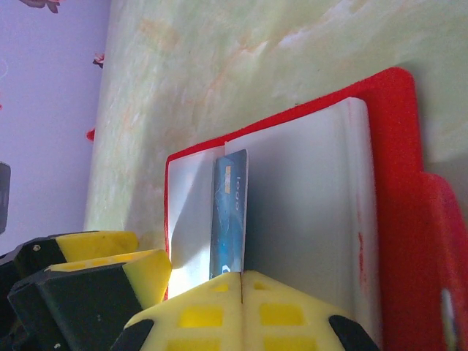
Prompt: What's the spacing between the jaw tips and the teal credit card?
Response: 1.7 inches

